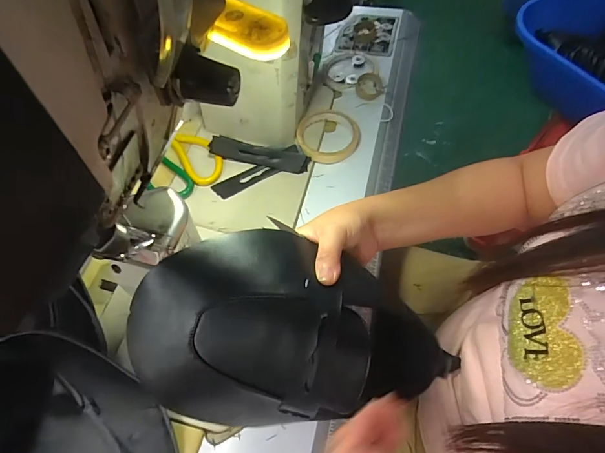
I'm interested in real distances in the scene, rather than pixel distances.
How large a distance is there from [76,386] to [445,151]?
1.44 metres

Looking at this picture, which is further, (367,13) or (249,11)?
(367,13)

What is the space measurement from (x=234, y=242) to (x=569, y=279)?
0.24 m

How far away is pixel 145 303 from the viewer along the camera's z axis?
10.67 inches

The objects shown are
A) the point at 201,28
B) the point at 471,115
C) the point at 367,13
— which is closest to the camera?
the point at 201,28

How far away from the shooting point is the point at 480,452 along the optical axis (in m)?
0.26

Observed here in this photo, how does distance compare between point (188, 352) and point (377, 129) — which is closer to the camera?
point (188, 352)

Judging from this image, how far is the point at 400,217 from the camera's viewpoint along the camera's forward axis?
1.220ft

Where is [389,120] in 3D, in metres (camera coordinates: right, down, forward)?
(0.133, -0.162, 0.575)

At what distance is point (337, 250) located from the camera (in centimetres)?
30.8

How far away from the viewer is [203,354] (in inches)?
10.82

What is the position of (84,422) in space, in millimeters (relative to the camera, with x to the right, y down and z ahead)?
(-210, 189, 362)

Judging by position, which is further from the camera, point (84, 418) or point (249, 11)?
point (84, 418)

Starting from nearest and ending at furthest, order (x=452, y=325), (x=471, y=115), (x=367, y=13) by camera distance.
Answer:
1. (x=452, y=325)
2. (x=367, y=13)
3. (x=471, y=115)

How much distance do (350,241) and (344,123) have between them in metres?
0.28

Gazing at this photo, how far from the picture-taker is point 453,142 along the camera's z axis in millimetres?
1488

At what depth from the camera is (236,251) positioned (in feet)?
0.95

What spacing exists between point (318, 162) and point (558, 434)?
0.40 meters

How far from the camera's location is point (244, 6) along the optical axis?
0.24 metres

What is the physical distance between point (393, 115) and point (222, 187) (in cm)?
28.6

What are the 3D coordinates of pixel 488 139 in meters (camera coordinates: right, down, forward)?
(0.719, -0.337, 1.448)

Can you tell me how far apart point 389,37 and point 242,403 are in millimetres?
631

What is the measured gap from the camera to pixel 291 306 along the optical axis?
287 millimetres
